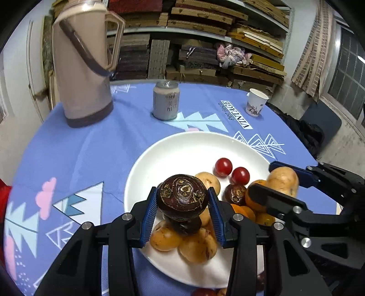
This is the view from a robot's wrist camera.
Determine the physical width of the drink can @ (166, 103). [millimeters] About 63 millimeters.
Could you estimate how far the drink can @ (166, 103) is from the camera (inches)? Approximately 12.2 inches.
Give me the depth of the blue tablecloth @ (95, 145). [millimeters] Roughly 258 millimeters from the viewpoint.
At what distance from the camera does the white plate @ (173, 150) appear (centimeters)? Close to 24.6 centimeters.
